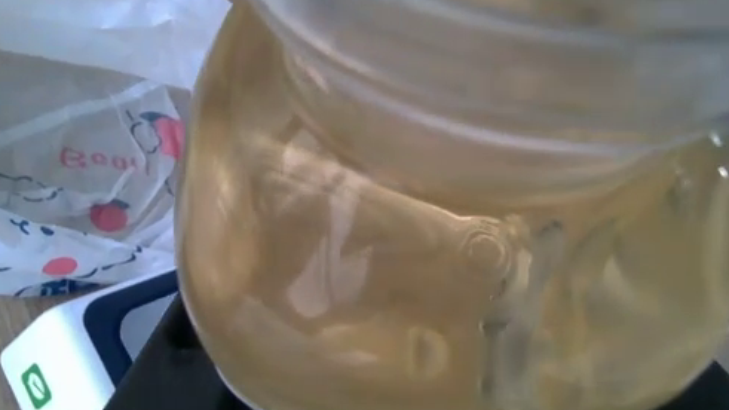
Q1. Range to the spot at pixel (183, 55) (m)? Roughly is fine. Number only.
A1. 0.37

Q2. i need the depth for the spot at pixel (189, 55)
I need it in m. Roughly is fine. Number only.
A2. 0.37

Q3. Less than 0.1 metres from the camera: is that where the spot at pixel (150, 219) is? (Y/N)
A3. N

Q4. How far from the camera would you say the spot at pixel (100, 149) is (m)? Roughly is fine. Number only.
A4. 0.32

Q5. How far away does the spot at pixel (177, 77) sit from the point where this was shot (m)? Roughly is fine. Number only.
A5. 0.38

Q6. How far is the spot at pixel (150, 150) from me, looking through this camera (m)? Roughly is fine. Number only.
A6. 0.35

